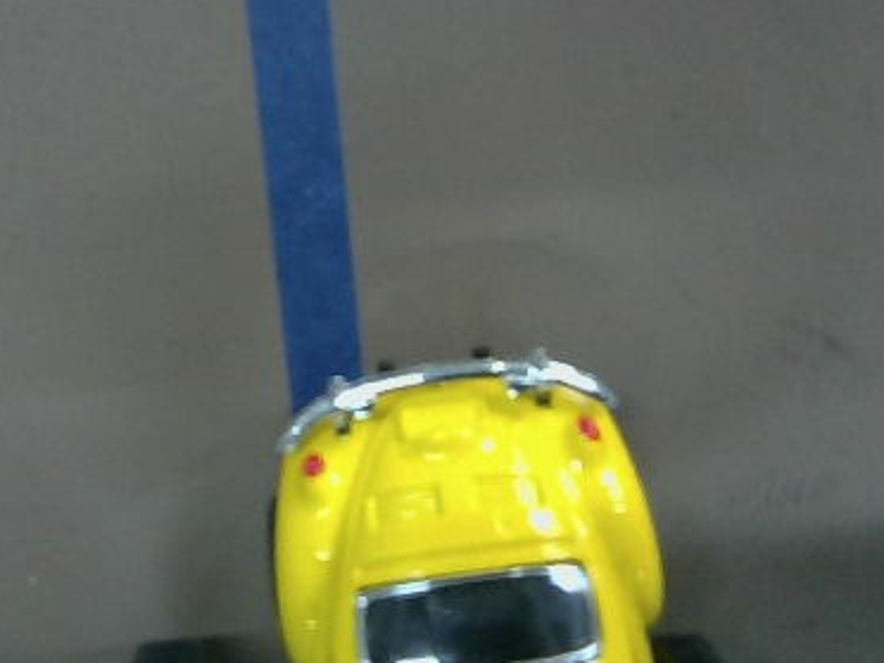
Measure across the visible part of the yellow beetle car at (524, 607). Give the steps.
Actual size ≈ 4.4 cm
Endpoints: (279, 610), (659, 606)
Apparent size = √((659 - 279)² + (610 - 606)²) = 380 px
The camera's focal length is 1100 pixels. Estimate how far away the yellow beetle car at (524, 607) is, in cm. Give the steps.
Depth = focal length × actual size / apparent size = 1100 × 4.4 / 380 = 12.7 cm
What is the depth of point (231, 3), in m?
0.14
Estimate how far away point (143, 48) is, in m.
0.14
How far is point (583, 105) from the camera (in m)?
0.14
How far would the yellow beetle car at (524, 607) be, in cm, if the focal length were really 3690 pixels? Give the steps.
Depth = focal length × actual size / apparent size = 3690 × 4.4 / 380 = 42.7 cm
